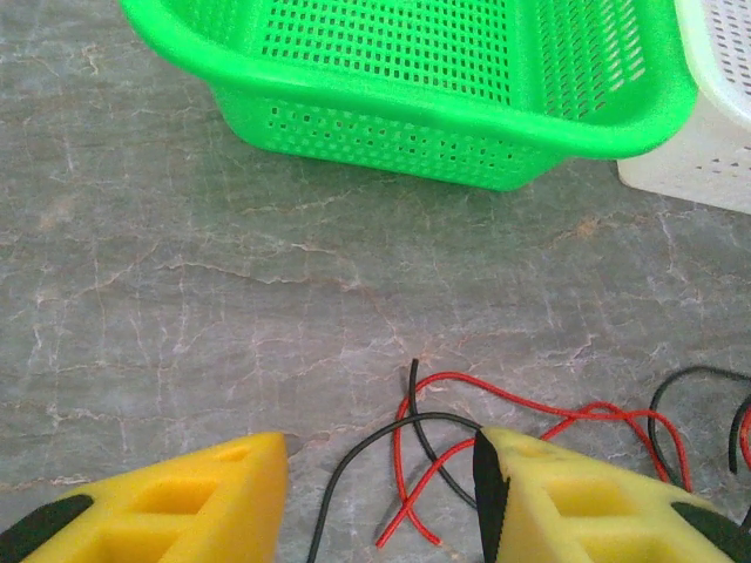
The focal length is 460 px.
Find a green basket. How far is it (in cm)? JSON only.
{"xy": [381, 110], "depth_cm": 17.9}
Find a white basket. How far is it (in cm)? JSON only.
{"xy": [702, 167], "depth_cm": 26.0}
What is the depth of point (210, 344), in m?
0.226
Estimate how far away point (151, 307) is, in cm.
22.7
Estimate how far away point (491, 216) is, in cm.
28.4
